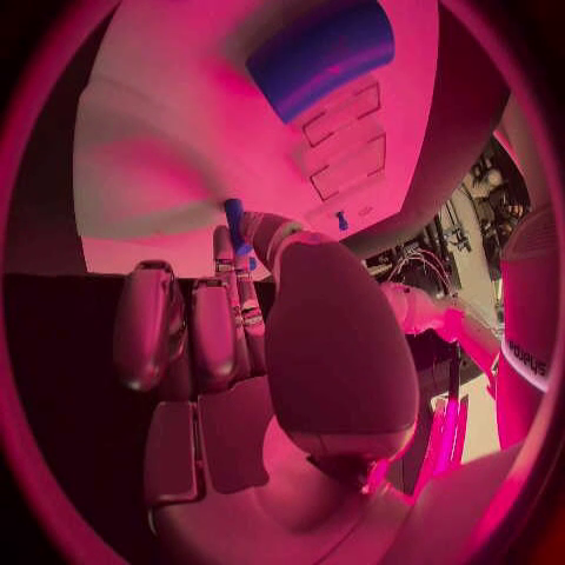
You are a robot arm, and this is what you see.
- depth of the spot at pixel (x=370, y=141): 9.0 centimetres
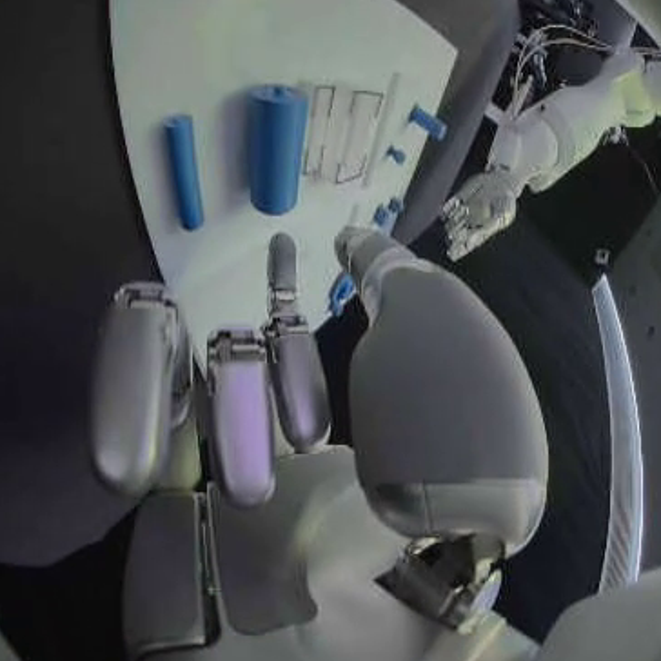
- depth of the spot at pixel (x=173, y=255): 13.3 centimetres
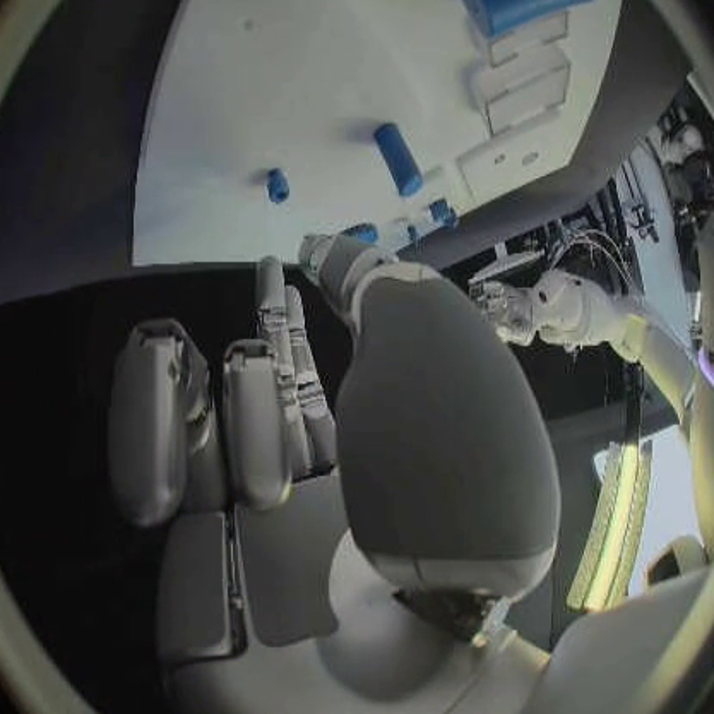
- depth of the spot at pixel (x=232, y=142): 8.8 centimetres
